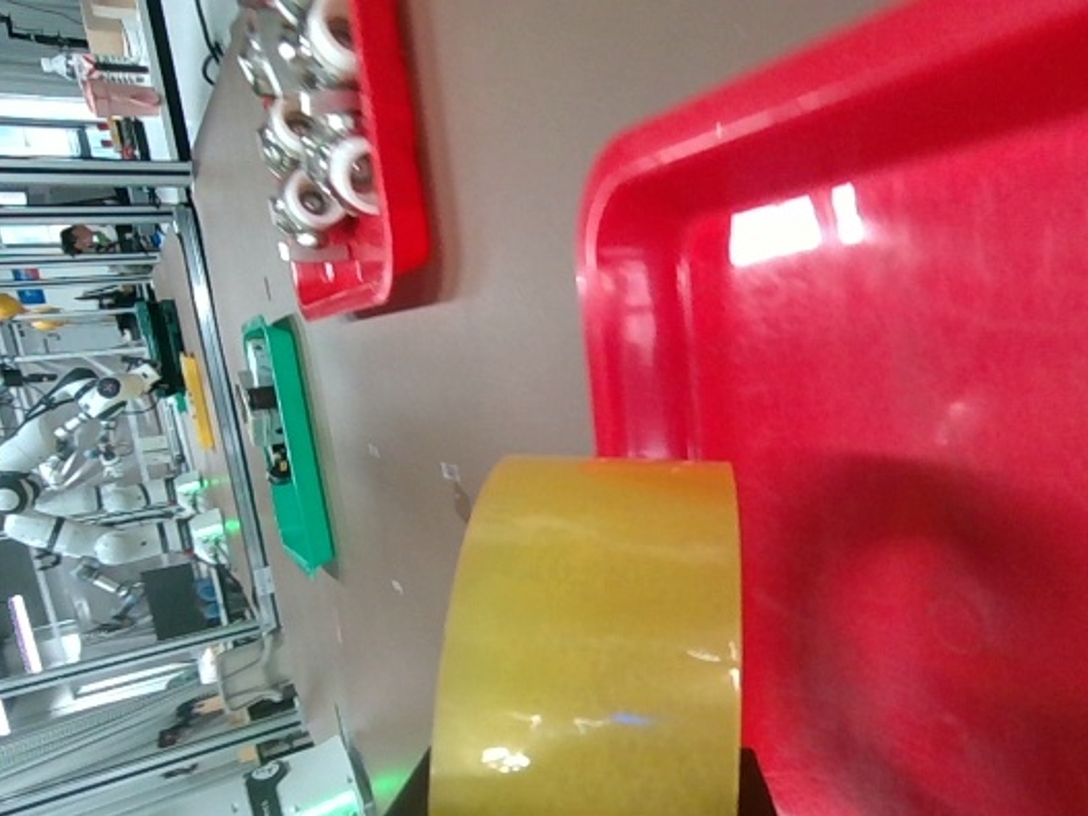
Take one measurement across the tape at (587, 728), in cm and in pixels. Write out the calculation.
Actual size ≈ 5.2 cm
Opposite edges: (435, 720), (737, 726)
Apparent size = sqrt((737 - 435)^2 + (726 - 720)^2) = 302 px
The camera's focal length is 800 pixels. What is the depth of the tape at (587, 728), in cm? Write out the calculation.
Distance from the camera = focal length * actual size / apparent size = 800 * 5.2 / 302 = 13.8 cm
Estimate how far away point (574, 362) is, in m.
0.355
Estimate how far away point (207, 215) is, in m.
1.441
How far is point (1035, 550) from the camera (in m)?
0.180
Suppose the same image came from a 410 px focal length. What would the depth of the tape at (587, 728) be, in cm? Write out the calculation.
Distance from the camera = focal length * actual size / apparent size = 410 * 5.2 / 302 = 7.1 cm
